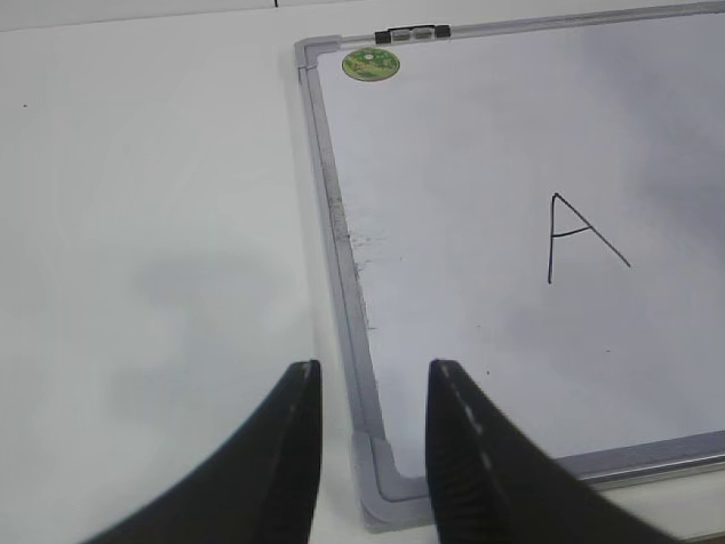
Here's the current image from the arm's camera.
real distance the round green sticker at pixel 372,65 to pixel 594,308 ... 31 centimeters
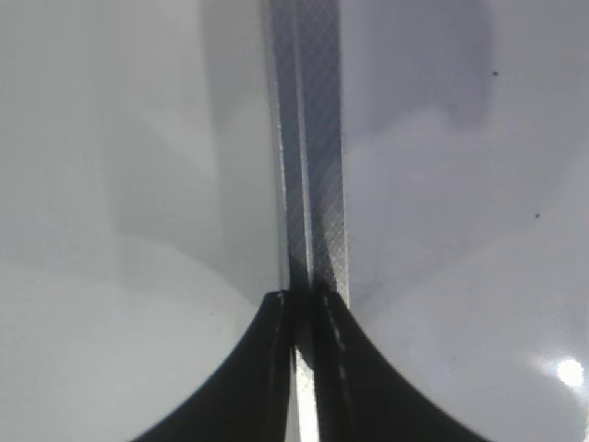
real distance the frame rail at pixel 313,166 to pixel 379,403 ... 5 centimeters
